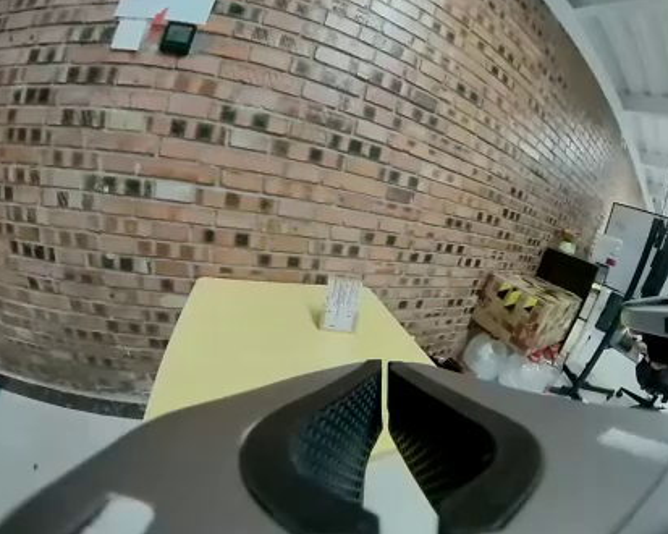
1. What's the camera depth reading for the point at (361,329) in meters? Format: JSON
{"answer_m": 0.683}
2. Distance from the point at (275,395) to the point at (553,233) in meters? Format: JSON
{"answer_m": 2.059}
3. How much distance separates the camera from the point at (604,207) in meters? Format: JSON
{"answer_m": 1.562}
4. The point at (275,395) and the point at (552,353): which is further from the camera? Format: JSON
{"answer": "point at (552,353)"}
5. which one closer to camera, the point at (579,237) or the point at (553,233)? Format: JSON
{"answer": "point at (553,233)"}
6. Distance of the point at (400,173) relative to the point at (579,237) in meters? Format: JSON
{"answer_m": 2.109}
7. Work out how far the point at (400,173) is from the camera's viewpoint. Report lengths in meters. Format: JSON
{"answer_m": 0.823}
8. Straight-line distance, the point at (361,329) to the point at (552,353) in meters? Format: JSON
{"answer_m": 1.328}
